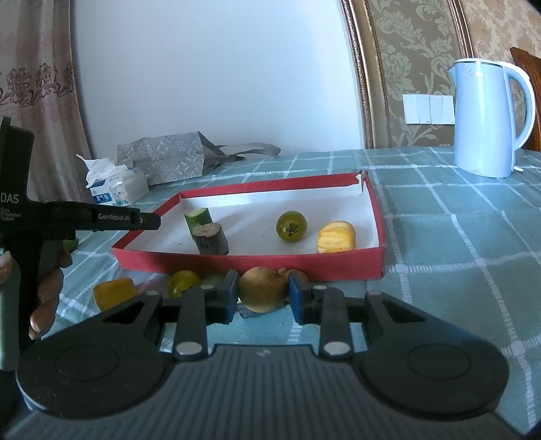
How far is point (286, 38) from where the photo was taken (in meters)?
0.668

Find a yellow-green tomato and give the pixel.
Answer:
[183, 283]

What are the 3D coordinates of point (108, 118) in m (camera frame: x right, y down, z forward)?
(-0.736, -0.459, 0.966)

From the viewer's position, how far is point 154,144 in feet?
2.025

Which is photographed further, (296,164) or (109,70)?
(109,70)

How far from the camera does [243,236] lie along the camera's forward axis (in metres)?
0.319

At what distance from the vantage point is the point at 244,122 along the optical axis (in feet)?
2.740

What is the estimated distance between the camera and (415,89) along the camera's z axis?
0.563m

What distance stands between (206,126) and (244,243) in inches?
27.58

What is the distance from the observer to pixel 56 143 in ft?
2.734

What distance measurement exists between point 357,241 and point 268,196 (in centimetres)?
17.8

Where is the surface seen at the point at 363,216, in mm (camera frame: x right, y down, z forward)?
(125, 1, 300)

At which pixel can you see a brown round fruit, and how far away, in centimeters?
[265,288], 12.8 centimeters

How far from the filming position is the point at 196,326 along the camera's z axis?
67mm

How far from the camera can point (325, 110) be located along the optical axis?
74.8 centimetres

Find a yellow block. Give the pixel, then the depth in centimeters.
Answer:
(113, 293), 18.2 centimeters

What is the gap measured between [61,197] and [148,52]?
2.527 feet

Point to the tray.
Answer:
[250, 262]

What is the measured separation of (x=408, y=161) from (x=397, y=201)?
0.216 metres

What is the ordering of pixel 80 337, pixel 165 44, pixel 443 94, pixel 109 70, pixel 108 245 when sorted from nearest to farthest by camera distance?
pixel 80 337
pixel 108 245
pixel 443 94
pixel 165 44
pixel 109 70

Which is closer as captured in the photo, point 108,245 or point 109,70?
point 108,245
